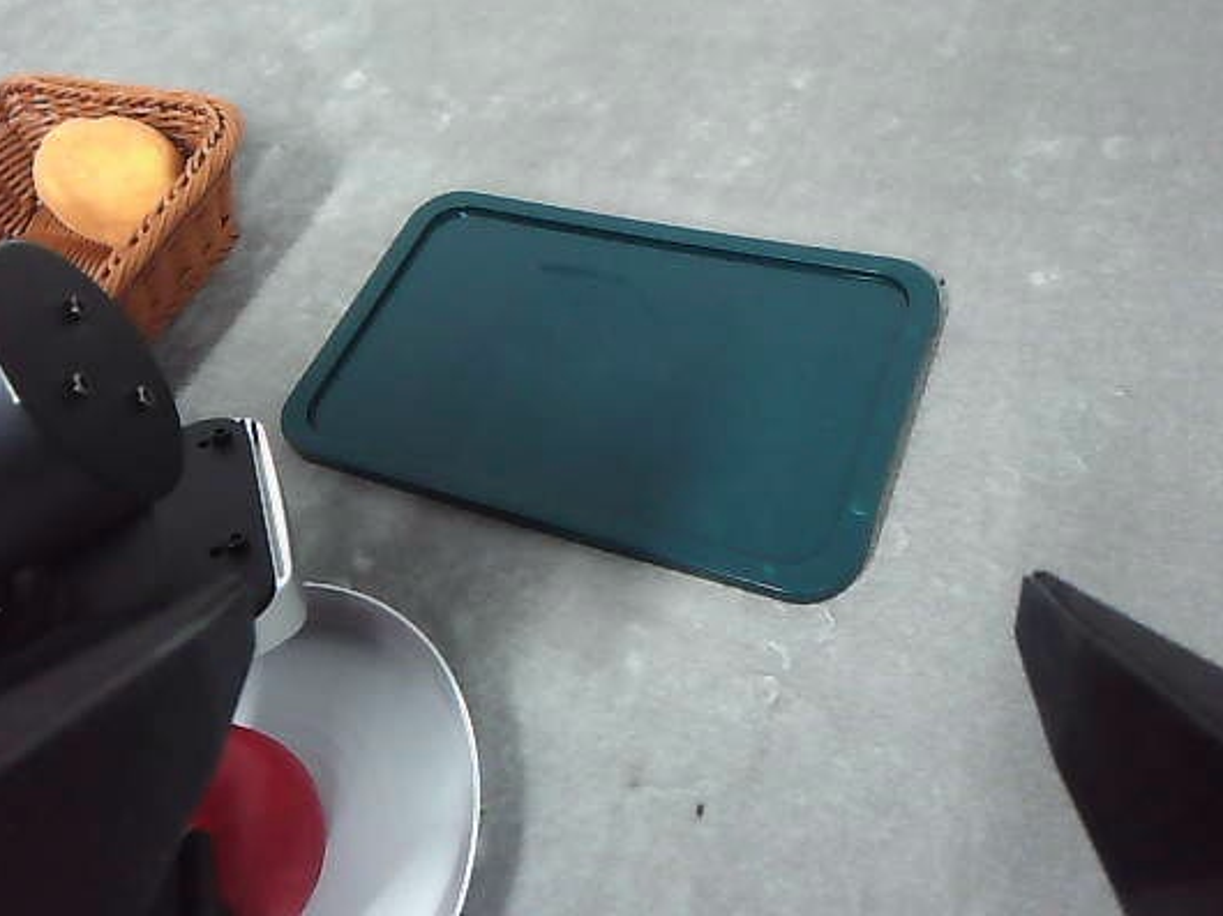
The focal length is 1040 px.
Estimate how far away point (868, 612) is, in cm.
36.8
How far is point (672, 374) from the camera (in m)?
0.441
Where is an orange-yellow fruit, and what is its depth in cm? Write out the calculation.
Location: (100, 171)
Edge pixels: (65, 222), (136, 120)
Span in pixels = sqrt((136 - 65)^2 + (222 - 120)^2) = 124 px
Actual span ≈ 6.1 cm
Depth = focal length * actual span / span in pixels = 1040 * 6.1 / 124 = 51.2 cm
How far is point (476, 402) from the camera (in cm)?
45.3
